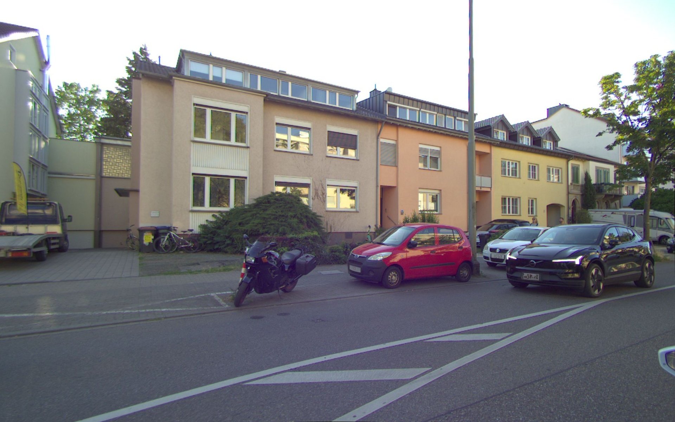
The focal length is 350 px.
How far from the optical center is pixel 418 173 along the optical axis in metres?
24.1

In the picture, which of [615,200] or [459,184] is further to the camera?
[615,200]

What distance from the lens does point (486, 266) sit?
483 inches

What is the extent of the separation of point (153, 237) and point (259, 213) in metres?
4.41

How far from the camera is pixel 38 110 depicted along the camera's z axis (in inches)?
751

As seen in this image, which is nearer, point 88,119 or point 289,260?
point 289,260

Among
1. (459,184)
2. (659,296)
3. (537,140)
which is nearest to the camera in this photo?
(659,296)

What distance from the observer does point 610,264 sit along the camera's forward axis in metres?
7.82

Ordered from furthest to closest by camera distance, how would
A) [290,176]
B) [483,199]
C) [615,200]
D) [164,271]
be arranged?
[615,200] > [483,199] > [290,176] > [164,271]

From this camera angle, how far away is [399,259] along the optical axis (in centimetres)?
840

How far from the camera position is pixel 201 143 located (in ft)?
52.8

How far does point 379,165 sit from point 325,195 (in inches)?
177

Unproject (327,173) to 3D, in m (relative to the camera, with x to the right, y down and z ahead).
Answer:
(-0.73, -2.27, 20.52)

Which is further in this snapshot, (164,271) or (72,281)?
(164,271)

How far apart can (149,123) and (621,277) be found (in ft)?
59.2

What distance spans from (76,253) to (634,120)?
23.6m

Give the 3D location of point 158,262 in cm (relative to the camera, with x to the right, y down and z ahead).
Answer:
(-603, 155, 1151)

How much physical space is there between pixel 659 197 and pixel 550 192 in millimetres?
10549

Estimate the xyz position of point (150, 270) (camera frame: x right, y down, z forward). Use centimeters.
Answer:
(-523, 152, 954)

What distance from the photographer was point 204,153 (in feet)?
52.9

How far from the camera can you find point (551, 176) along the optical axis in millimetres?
32764

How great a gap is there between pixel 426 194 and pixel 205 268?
19719 millimetres

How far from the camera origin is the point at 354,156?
21654 millimetres
